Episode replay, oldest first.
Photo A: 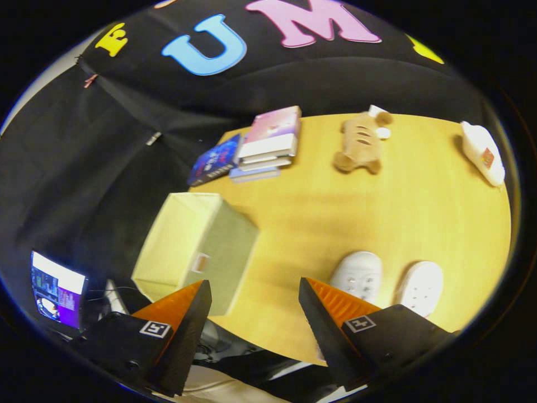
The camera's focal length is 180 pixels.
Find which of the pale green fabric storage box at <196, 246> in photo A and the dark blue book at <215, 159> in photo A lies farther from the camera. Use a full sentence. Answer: Between the pale green fabric storage box at <196, 246> in photo A and the dark blue book at <215, 159> in photo A, the one lying at greater depth is the dark blue book.
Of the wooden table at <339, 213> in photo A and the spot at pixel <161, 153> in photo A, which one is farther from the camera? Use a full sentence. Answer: Of the two, the spot at pixel <161, 153> in photo A and the wooden table at <339, 213> in photo A, the farther is the spot at pixel <161, 153> in photo A.
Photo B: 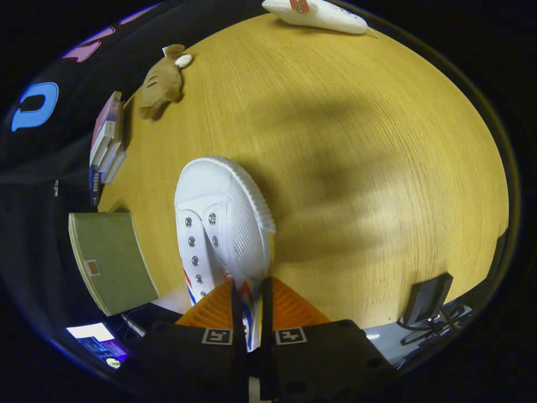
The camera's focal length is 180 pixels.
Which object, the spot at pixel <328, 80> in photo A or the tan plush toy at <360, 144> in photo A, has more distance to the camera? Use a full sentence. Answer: Checking the spot at pixel <328, 80> in photo A against the tan plush toy at <360, 144> in photo A, the farther from the camera turns out to be the spot at pixel <328, 80> in photo A.
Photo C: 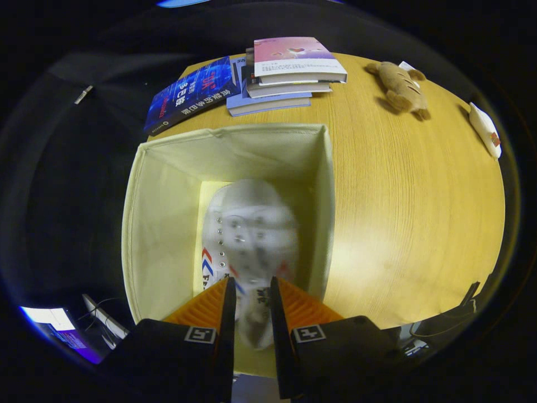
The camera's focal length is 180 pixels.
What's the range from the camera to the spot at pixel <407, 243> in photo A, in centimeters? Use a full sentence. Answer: The spot at pixel <407, 243> in photo A lies at roughly 27.6 centimetres from the camera.
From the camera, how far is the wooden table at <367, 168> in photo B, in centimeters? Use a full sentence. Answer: In camera coordinates, the wooden table at <367, 168> in photo B has a depth of 17.4 centimetres.
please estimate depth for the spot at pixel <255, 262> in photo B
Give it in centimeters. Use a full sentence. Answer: The camera sees the spot at pixel <255, 262> in photo B at a depth of 12.4 centimetres.
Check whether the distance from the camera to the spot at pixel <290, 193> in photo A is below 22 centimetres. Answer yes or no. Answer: No
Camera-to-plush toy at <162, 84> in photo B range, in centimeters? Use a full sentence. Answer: As far as I can tell, the plush toy at <162, 84> in photo B is 28.1 centimetres from the camera.
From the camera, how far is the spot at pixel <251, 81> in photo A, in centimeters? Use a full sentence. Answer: The range from the camera to the spot at pixel <251, 81> in photo A is 59.0 centimetres.
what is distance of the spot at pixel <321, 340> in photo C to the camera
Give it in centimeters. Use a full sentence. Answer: The spot at pixel <321, 340> in photo C has a depth from the camera of 5.2 centimetres.
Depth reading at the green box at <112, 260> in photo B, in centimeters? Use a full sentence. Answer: The photo places the green box at <112, 260> in photo B at a depth of 31.8 centimetres.
